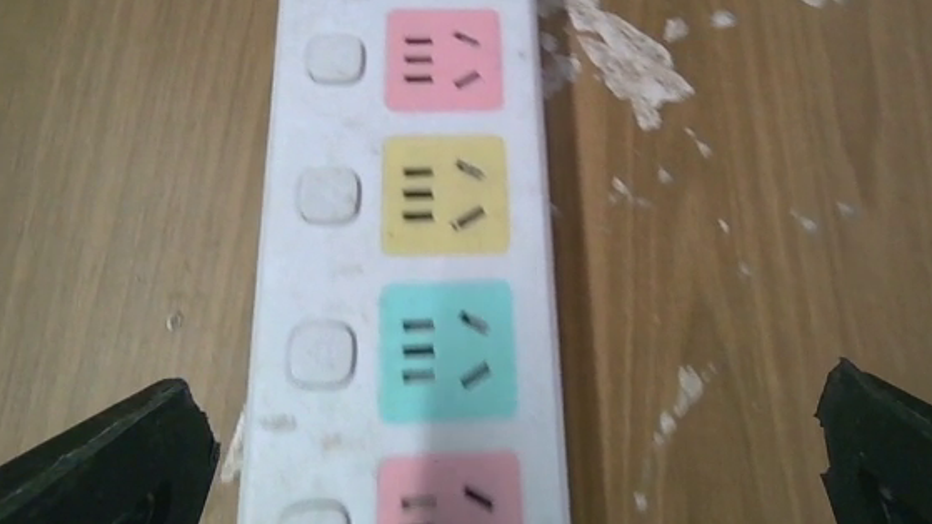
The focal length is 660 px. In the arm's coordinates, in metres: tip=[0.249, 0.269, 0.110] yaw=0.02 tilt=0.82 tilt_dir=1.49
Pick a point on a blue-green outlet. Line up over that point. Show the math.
Blue-green outlet: at (449, 362)
Where the gripper would land: (486, 422)
Offset right in the image: about -0.010 m
Offset up in the image: about 0.014 m
Image right, in the arm's axes = (cos(yaw), sin(yaw)) = (cos(0.02), sin(0.02)) = (1.000, 0.020)
Image up, in the arm's axes = (-sin(yaw), cos(yaw)) = (-0.020, 1.000)
Move = offset right * image right + offset up * image up = -0.010 * (1.000, 0.020) + 0.014 * (-0.020, 1.000) = (-0.010, 0.014) m
Target = tip + move = (0.249, 0.269) + (-0.010, 0.014) = (0.239, 0.283) m
Distance to move = sqrt((-0.010)^2 + 0.014^2) = 0.017 m
Lined up to begin with (within 0.02 m)? 0.017 < 0.02, so yes
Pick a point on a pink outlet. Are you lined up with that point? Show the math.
Pink outlet: at (449, 513)
Where the gripper would land: (486, 422)
Offset right in the image: about -0.009 m
Offset up in the image: about -0.021 m
Image right, in the arm's axes = (cos(yaw), sin(yaw)) = (cos(0.02), sin(0.02)) = (1.000, 0.020)
Image up, in the arm's axes = (-sin(yaw), cos(yaw)) = (-0.020, 1.000)
Move = offset right * image right + offset up * image up = -0.009 * (1.000, 0.020) + (-0.021) * (-0.020, 1.000) = (-0.009, -0.021) m
Target = tip + move = (0.249, 0.269) + (-0.009, -0.021) = (0.240, 0.248) m
Distance to move = sqrt((-0.009)^2 + (-0.021)^2) = 0.023 m
Lined up (within 0.02 m)? 0.023 >= 0.02, so no
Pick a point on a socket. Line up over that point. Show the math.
Socket: at (445, 202)
Where the gripper would land: (486, 422)
Offset right in the image: about -0.012 m
Offset up in the image: about 0.056 m
Image right, in the arm's axes = (cos(yaw), sin(yaw)) = (cos(0.02), sin(0.02)) = (1.000, 0.020)
Image up, in the arm's axes = (-sin(yaw), cos(yaw)) = (-0.020, 1.000)
Move = offset right * image right + offset up * image up = -0.012 * (1.000, 0.020) + 0.056 * (-0.020, 1.000) = (-0.013, 0.056) m
Target = tip + move = (0.249, 0.269) + (-0.013, 0.056) = (0.236, 0.325) m
Distance to move = sqrt((-0.013)^2 + 0.056^2) = 0.057 m
Lined up to begin with (within 0.02 m)? 0.057 >= 0.02, so no
